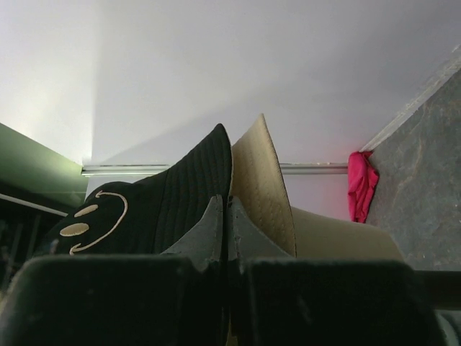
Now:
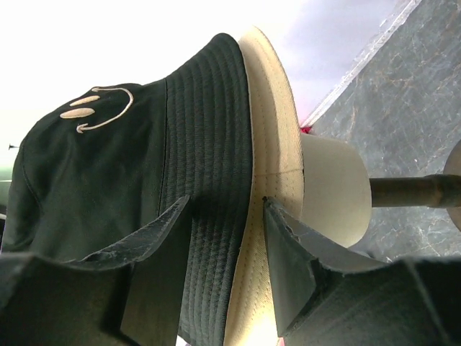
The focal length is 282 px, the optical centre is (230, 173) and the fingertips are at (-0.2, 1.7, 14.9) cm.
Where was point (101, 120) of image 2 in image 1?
[94, 238]
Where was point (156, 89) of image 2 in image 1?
[153, 192]
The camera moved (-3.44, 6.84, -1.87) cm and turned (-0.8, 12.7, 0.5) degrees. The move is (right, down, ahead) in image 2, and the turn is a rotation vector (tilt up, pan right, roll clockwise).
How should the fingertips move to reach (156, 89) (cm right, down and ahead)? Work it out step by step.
Same point in image 1: (153, 192)
Lens distortion: small
Corrected for the turn = (153, 192) rotated by (0.8, -12.7, -0.5) degrees = (81, 191)
Disparity in y = 191 - 89 = 102 px
Pixels from centre = 191 - 173 = 18 px
Depth = (focal length × move down - pixels from centre × move ahead) / disparity = (282 × 6.84 - 18 × (-1.87)) / 102 = (1928.88 - (-33.66)) / 102 = 1962.54 / 102 = 19.2 cm
Right of the camera = (x - centre x) × depth / focal length = (156 - 230) × 19.2 / 282 = -5.0 cm
Down from the camera = (y - centre y) × depth / focal length = (89 - 173) × 19.2 / 282 = -5.7 cm
Offset = (right, down, depth) - fingertips = (-5.0, -5.7, 19.2) - (-0.2, 1.7, 14.9) = (-4.8, -7.4, 4.3) cm
Between the fingers? no
